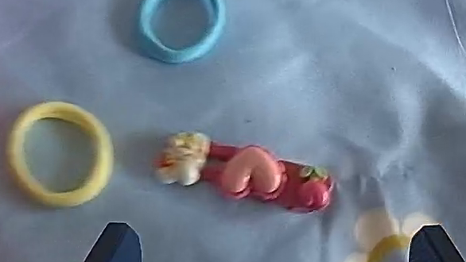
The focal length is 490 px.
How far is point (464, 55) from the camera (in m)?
0.220
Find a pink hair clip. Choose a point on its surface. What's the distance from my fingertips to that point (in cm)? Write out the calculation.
Where the fingertips would meet: pixel (274, 234), depth: about 13.1 cm
Pink hair clip: pixel (188, 159), depth: about 16.2 cm
Forward = object depth - fingertip depth = 16.2 - 13.1 = 3.1 cm
Right of the fingertips: about -2.9 cm
Down from the fingertips: about -1.7 cm
Total distance = sqrt(forward^2 + right^2 + down^2) = sqrt(3.1^2 + (-2.9)^2 + (-1.7)^2) = 4.6 cm
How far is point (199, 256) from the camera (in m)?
0.152
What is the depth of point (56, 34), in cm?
18.4
